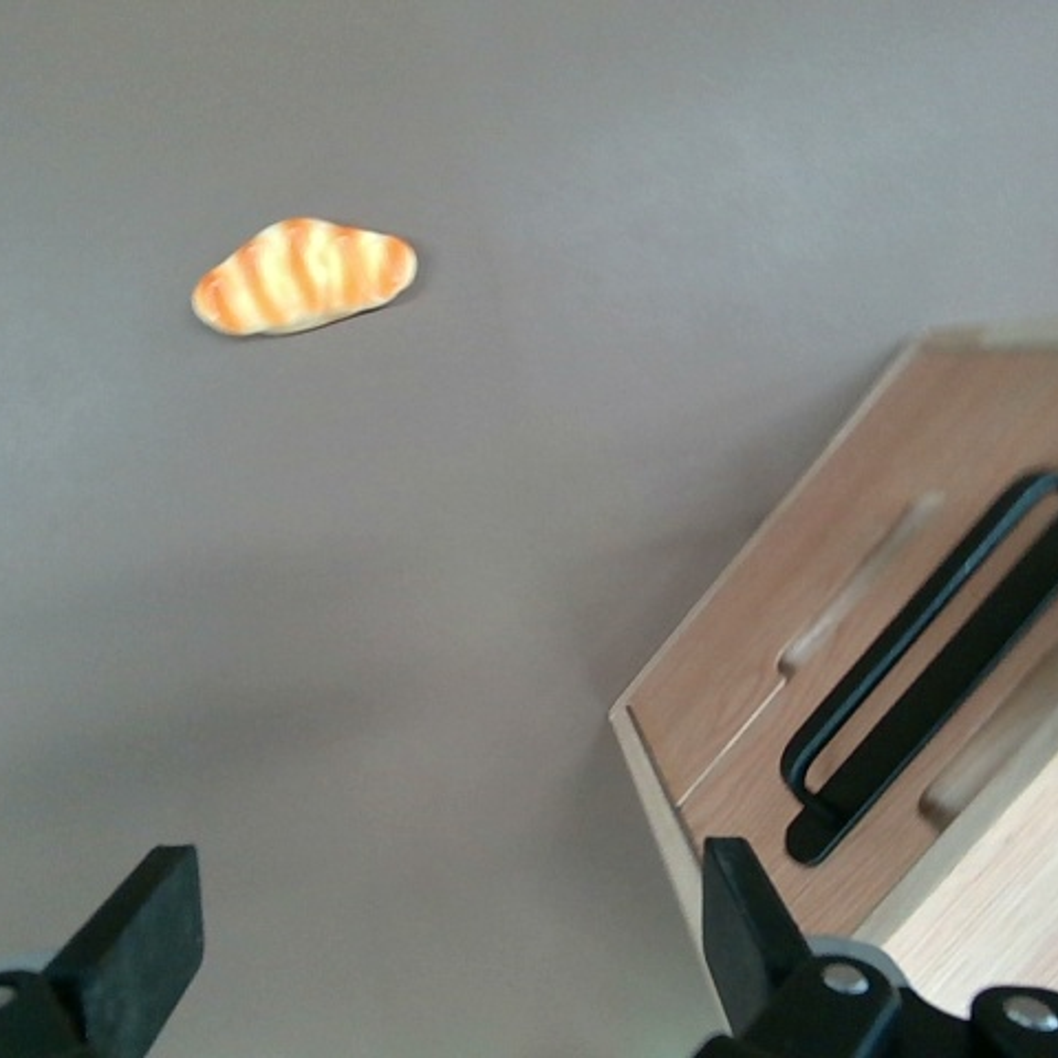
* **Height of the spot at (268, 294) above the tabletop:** 1.7 centimeters
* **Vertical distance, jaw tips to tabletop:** 42.0 centimeters
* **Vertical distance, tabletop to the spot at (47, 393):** 0.0 centimeters
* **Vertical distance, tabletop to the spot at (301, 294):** 1.6 centimeters
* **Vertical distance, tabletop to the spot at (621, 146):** 0.0 centimeters
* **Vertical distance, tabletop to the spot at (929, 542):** 18.1 centimeters
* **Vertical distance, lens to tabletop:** 57.1 centimeters
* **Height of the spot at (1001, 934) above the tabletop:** 32.3 centimeters
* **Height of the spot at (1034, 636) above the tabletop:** 27.3 centimeters
